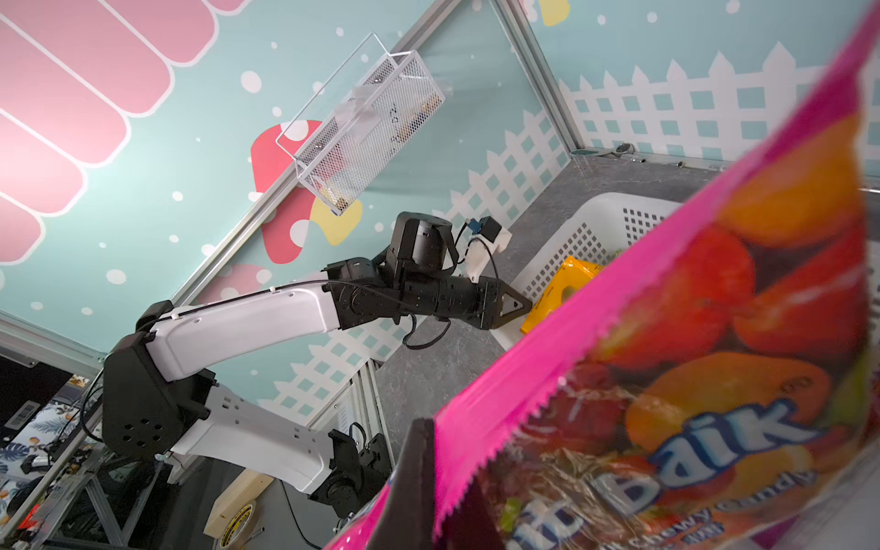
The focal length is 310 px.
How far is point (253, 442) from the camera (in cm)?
37.4
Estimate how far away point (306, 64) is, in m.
0.540
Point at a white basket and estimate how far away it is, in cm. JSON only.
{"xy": [395, 98], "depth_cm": 45.9}
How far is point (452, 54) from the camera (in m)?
0.615
